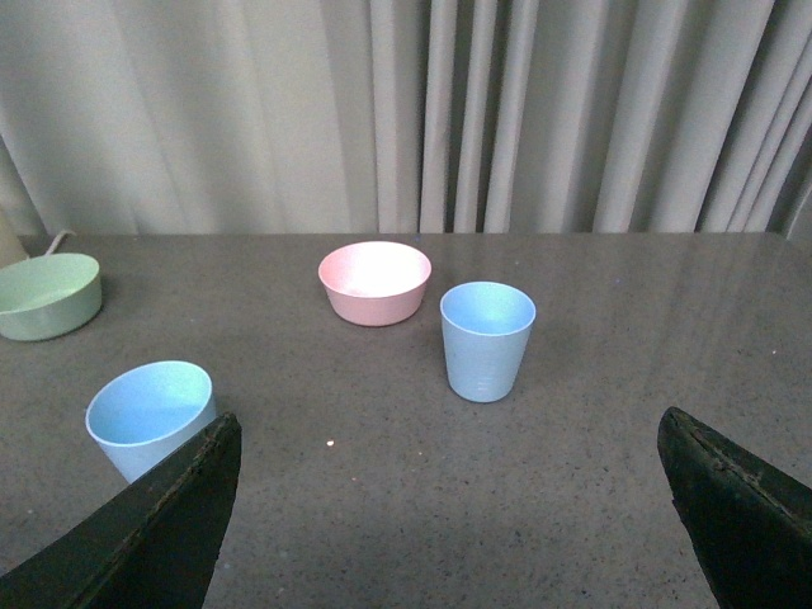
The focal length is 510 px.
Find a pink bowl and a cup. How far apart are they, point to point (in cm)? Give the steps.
Pink bowl: pixel (373, 279), depth ≈ 59.5 cm
Cup: pixel (489, 316), depth ≈ 44.7 cm
Offset in the image plane ≈ 11.9 cm
Depth offset = 59.5 - 44.7 = 14.8 cm
Distance = √(offset in the image plane² + depth offset²) = √(11.9² + 14.8²) = 19.0 cm
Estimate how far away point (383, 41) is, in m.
0.561
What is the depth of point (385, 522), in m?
0.335
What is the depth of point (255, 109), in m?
0.624
